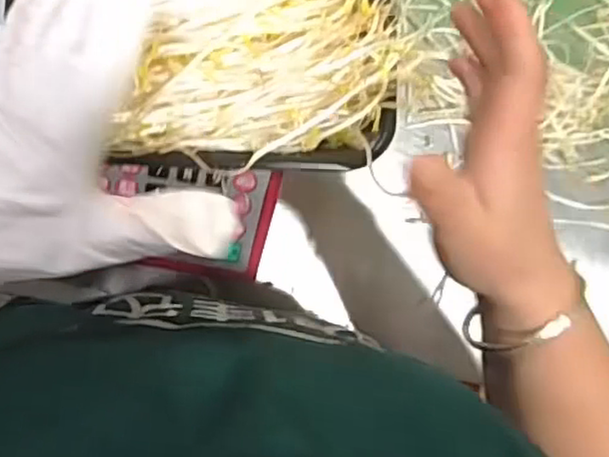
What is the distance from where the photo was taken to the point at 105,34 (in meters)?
0.218

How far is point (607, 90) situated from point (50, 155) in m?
0.441

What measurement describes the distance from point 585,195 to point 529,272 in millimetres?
244

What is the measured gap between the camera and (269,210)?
409 millimetres

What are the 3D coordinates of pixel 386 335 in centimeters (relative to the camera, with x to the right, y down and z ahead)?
(4.8, 7.2, 49.2)

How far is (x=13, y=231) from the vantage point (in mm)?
219

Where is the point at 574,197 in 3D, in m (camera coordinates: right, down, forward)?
(0.183, -0.027, 0.535)

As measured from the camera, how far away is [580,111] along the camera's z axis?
20.35 inches

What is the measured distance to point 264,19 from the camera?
284mm

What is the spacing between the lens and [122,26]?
0.218 m

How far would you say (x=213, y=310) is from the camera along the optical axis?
33.0cm

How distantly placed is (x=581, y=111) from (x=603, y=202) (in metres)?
0.070

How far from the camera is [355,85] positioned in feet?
0.980

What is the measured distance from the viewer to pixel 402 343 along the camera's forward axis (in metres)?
0.492

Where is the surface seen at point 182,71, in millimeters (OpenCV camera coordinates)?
(-54, -68, 269)

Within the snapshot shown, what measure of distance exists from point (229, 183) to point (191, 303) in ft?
0.307
